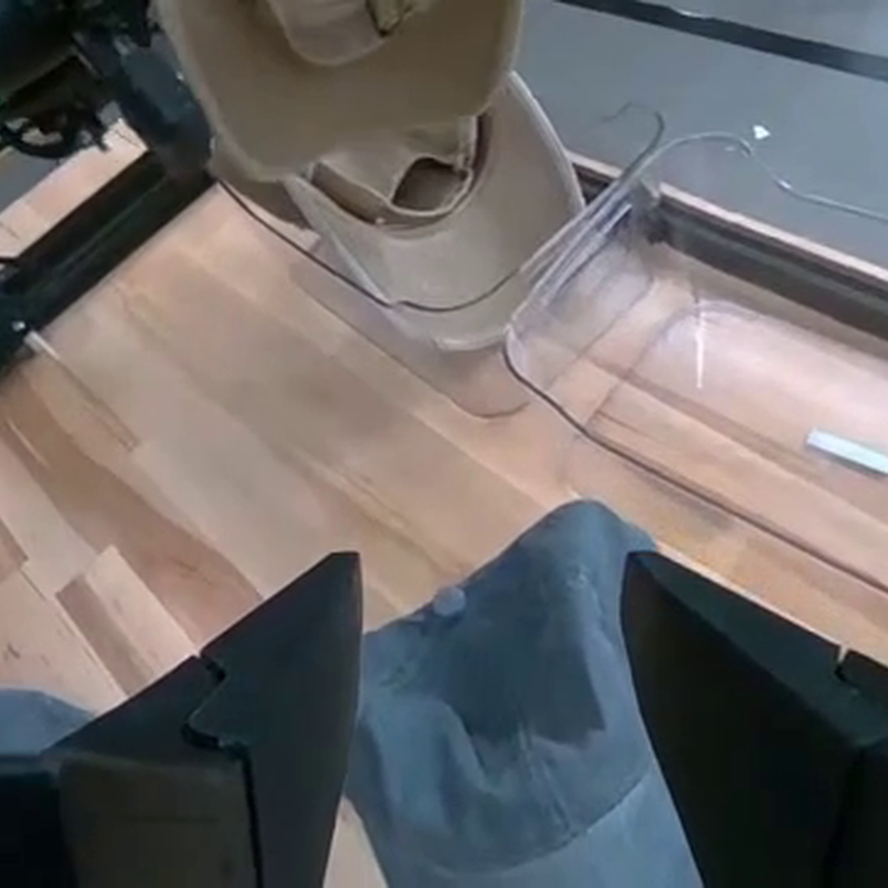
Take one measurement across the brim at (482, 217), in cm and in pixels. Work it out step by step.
True span ≈ 14.2 cm
Endpoints: (353, 278), (572, 176)
Span in pixels = √((572 − 353)² + (278 − 176)²) = 242 px
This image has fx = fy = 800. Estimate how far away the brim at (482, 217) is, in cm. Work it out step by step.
Depth = focal length × true span / span in pixels = 800 × 14.2 / 242 = 46.9 cm
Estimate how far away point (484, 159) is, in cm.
49.4
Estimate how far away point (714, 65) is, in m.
1.87
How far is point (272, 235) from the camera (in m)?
0.61
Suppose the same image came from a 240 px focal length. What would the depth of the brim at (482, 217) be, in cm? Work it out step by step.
Depth = focal length × true span / span in pixels = 240 × 14.2 / 242 = 14.1 cm
